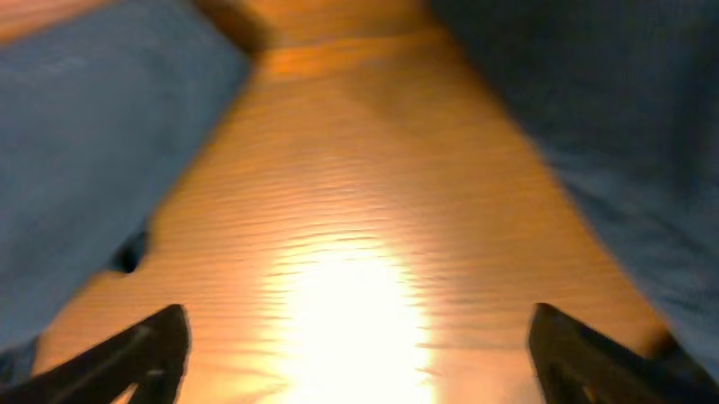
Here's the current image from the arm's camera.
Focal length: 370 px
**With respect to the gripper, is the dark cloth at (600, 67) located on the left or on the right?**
right

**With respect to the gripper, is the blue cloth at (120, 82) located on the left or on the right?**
left

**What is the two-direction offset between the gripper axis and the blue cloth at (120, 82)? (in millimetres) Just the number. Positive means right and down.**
[-144, -45]

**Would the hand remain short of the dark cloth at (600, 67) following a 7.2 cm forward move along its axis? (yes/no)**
Yes.

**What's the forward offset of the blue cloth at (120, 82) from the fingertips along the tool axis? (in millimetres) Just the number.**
157

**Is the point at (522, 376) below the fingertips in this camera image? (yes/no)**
Yes.

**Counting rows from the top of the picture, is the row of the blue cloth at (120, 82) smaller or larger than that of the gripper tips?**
Smaller.

